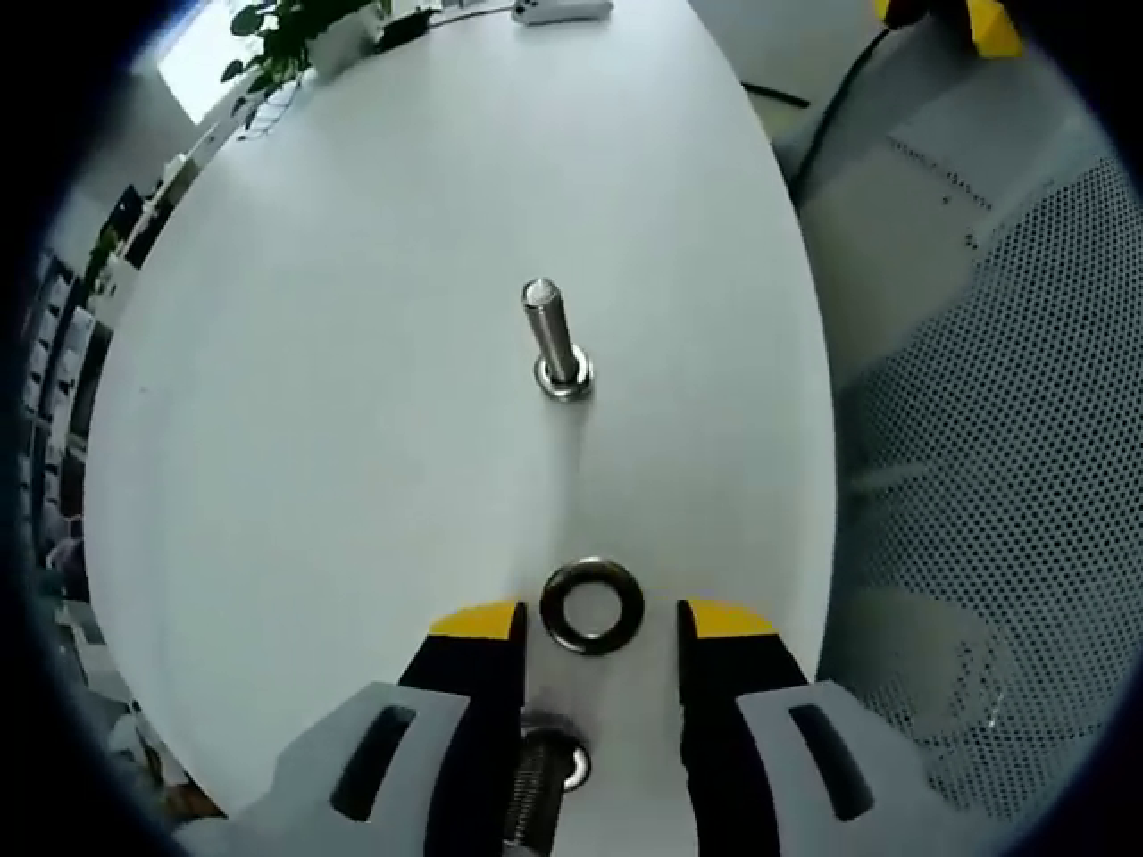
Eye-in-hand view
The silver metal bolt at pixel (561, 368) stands 6.4 cm high.
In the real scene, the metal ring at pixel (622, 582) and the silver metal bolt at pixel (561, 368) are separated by 7.8 cm, point to point.
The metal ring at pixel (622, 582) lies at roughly 12.8 cm from the camera.
